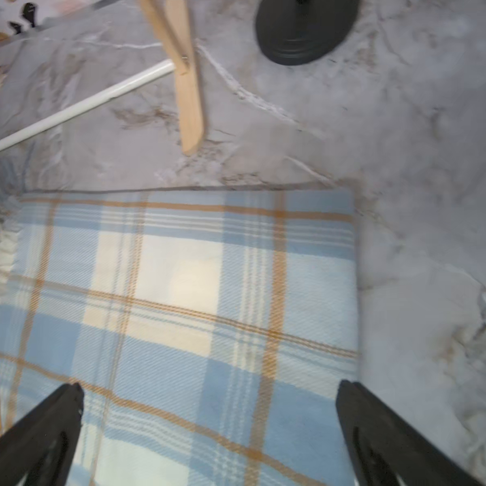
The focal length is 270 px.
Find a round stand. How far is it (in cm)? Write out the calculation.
Position in the image: (300, 27)
Edge pixels: (256, 32), (348, 32)
Size in the image = 348 − 256 = 92 px
Real size ≈ 9.5 cm
Distance = focal length × real size / size in the image = 270 × 9.5 / 92 = 27.9 cm
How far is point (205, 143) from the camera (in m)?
0.320
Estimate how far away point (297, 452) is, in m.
0.221
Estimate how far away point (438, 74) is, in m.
0.247
